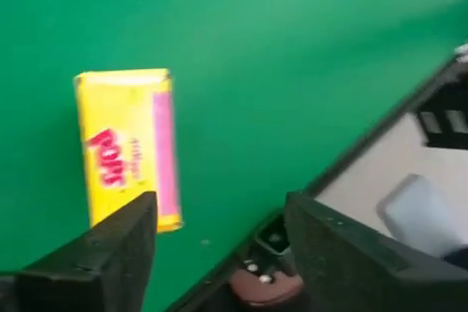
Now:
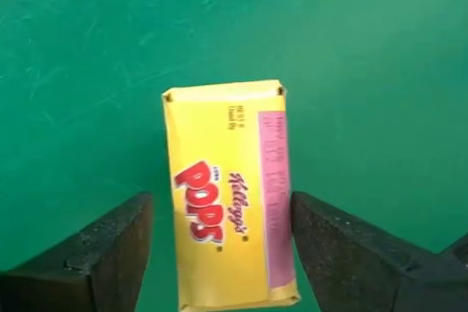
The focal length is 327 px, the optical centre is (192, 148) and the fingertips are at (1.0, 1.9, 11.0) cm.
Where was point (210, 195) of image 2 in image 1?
[115, 153]
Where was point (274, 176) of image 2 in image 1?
[163, 138]
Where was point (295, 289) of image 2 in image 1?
[180, 217]
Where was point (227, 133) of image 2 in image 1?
[128, 108]
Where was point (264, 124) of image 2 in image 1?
[156, 101]
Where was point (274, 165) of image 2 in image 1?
[163, 130]
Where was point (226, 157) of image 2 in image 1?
[127, 125]
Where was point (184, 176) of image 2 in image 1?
[94, 140]
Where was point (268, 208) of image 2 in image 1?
[159, 161]
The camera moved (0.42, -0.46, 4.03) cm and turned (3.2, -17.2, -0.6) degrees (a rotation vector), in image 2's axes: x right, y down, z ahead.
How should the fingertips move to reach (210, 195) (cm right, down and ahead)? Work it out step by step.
Same point in image 1: (115, 153)
Lens distortion: small
With the camera's turn undone = (115, 153) rotated by (-3.2, 17.2, 0.6) degrees = (214, 171)
Shift in y = 171 - 195 = -24 px
Pixels from centre = 171 - 148 = 23 px
Depth = (focal length * move down - pixels from centre * move ahead) / shift = (327 * (-0.46) - 23 * 4.03) / (-24) = (-150.42 - 92.69) / (-24) = -243.11 / (-24) = 10.1 cm
Right of the camera = (x - centre x) * depth / focal length = (210 - 192) * 10.1 / 327 = 0.6 cm
Down from the camera = (y - centre y) * depth / focal length = (195 - 148) * 10.1 / 327 = 1.5 cm
From the fingertips = (right, down, depth) - fingertips = (0.6, 1.5, 10.1) - (1.0, 1.9, 11.0) = (-0.4, -0.4, -0.9) cm
Would closing now pinch that exact spot? yes
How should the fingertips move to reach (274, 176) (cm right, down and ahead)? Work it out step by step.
Same point in image 1: (163, 138)
Lens distortion: small
With the camera's turn undone = (163, 138) rotated by (-3.2, 17.2, 0.6) degrees = (262, 157)
Shift in y = 157 - 176 = -19 px
Pixels from centre = 157 - 148 = 9 px
Depth = (focal length * move down - pixels from centre * move ahead) / shift = (327 * (-0.46) - 9 * 4.03) / (-19) = (-150.42 - 36.27) / (-19) = -186.69 / (-19) = 9.8 cm
Right of the camera = (x - centre x) * depth / focal length = (274 - 192) * 9.8 / 327 = 2.5 cm
Down from the camera = (y - centre y) * depth / focal length = (176 - 148) * 9.8 / 327 = 0.8 cm
From the fingertips = (right, down, depth) - fingertips = (2.5, 0.8, 9.8) - (1.0, 1.9, 11.0) = (1.5, -1.1, -1.2) cm
Would closing now pinch that exact spot? maybe
